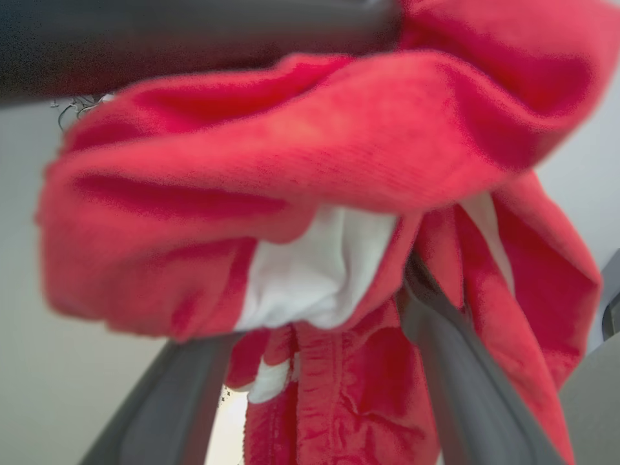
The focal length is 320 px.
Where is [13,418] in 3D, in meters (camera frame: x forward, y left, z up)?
(0.519, 0.494, -0.311)

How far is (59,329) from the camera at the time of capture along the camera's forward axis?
0.644 metres

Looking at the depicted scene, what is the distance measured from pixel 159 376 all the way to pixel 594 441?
1.515 ft

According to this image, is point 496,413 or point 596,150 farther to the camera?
point 596,150

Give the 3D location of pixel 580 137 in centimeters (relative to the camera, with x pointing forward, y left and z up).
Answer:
(47.3, -43.9, 15.4)

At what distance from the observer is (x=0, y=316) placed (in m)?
0.668

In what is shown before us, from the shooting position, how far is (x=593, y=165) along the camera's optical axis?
1.575 ft

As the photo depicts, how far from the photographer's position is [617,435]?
27.8 centimetres

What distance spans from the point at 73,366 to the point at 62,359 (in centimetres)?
3.2

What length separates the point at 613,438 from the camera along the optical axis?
282 mm

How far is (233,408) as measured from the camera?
508mm

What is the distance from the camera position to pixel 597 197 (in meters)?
0.501

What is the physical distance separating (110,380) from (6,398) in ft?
0.566

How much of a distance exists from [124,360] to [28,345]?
20.4 centimetres

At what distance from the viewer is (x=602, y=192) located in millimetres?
492

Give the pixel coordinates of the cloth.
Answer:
[306,141]
